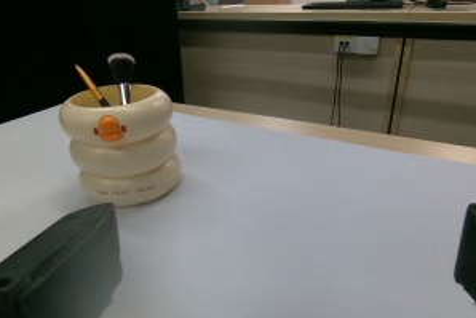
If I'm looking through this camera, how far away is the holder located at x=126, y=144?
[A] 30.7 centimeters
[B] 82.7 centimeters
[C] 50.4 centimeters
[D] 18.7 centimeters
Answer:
[A] 30.7 centimeters
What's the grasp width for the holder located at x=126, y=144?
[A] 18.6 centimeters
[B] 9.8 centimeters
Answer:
[B] 9.8 centimeters
